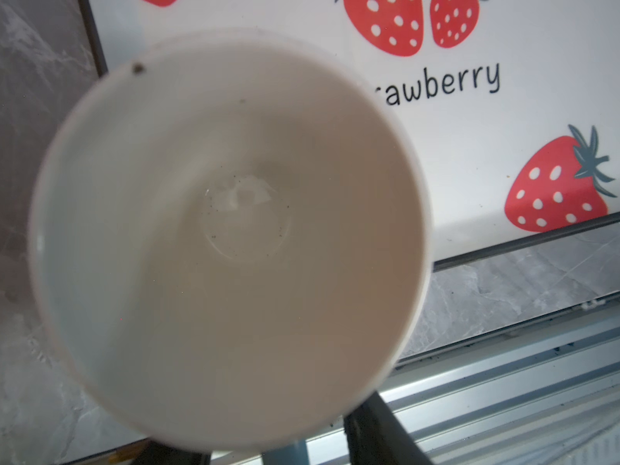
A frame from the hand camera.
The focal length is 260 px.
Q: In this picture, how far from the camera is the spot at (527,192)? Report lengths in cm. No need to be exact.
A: 20 centimetres
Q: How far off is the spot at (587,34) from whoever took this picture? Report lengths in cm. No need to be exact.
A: 19 centimetres
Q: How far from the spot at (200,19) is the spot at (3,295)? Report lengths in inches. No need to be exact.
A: 7 inches
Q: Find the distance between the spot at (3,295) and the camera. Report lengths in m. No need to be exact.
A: 0.13 metres
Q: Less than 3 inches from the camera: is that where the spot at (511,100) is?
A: No
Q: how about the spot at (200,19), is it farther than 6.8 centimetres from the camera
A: Yes
